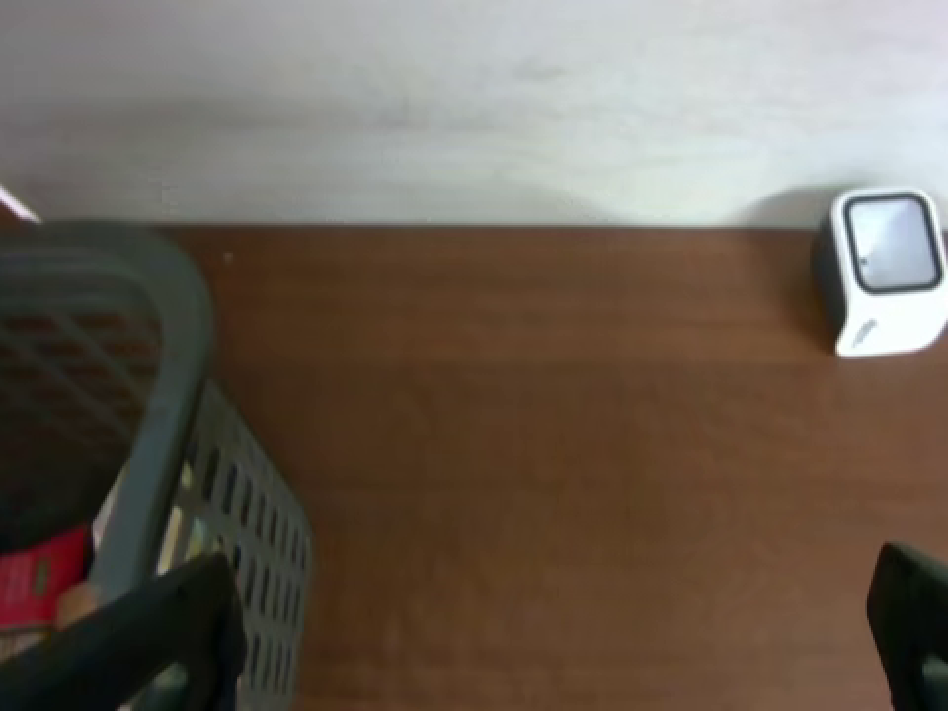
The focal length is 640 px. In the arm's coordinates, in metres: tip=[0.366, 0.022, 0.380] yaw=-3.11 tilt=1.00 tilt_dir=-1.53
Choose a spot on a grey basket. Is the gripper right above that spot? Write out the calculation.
Grey basket: at (72, 394)
Where the gripper would land: (563, 710)
Error right in the picture ≈ -0.288 m
Error up in the picture ≈ 0.152 m
Picture right, in the arm's axes = (cos(yaw), sin(yaw)) = (cos(-3.11), sin(-3.11)) = (-1.000, -0.032)
Picture up, in the arm's axes = (-sin(yaw), cos(yaw)) = (0.032, -1.000)
Move = error right × picture right + error up × picture up = -0.288 × (-1.000, -0.032) + 0.152 × (0.032, -1.000) = (0.293, -0.143) m
Target = tip + move = (0.366, 0.022) + (0.293, -0.143) = (0.659, -0.121) m
Length of the move = √(0.293² + (-0.143)²) = 0.326 m
Lined up (within 0.02 m)? 0.326 ≥ 0.02, so no
